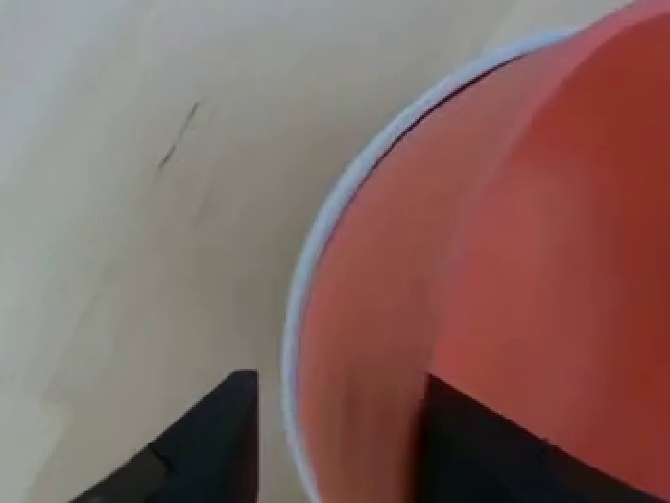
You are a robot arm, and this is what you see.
Q: Distance from camera: which is greater, pixel <208, 411> or pixel <121, 333>? Format: JSON
A: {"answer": "pixel <121, 333>"}
Q: Looking at this photo, what's the depth of pixel <373, 484>, in centimetres? Format: JSON
A: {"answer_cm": 9.7}
Q: Estimate depth: pixel <210, 164>. (Unit: centimetres) Format: JSON
A: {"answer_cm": 19.5}
Q: Could you tell me how far apart pixel <210, 164> and pixel <304, 8> really are, in centimetres? Format: JSON
A: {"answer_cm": 5.6}
